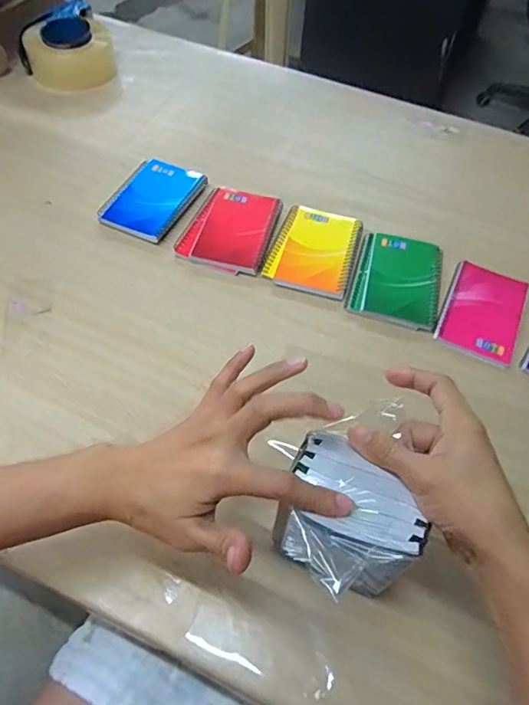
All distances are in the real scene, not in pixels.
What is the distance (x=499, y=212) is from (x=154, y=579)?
0.618 meters

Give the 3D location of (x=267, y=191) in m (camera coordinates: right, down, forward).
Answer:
(0.004, -0.221, 0.691)

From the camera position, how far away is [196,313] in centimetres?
57.4

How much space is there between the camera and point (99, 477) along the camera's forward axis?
31.7 cm

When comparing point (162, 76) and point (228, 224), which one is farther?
point (162, 76)

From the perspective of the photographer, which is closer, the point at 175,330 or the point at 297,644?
the point at 297,644

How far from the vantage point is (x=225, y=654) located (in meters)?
0.379

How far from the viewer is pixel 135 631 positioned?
0.388 metres

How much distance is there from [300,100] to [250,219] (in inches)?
13.17

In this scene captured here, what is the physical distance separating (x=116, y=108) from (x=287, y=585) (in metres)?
0.737

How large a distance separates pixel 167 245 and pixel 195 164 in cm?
17.2

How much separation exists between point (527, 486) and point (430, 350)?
6.43 inches

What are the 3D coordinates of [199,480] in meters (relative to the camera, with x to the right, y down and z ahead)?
(-0.039, 0.077, 0.303)

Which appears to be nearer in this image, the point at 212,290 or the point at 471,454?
the point at 471,454

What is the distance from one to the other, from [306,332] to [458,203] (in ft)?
1.052

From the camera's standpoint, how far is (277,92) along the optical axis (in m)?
0.853

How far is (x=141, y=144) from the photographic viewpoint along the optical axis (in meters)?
0.741

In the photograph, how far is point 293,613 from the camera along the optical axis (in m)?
0.387

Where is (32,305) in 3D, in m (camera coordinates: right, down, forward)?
(-0.256, -0.052, 0.557)

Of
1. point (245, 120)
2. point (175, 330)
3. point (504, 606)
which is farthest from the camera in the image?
point (245, 120)

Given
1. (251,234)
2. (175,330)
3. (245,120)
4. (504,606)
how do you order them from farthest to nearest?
(245,120), (251,234), (175,330), (504,606)

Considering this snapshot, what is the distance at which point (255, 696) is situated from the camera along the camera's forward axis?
37.0cm

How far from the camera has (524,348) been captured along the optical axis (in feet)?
1.802
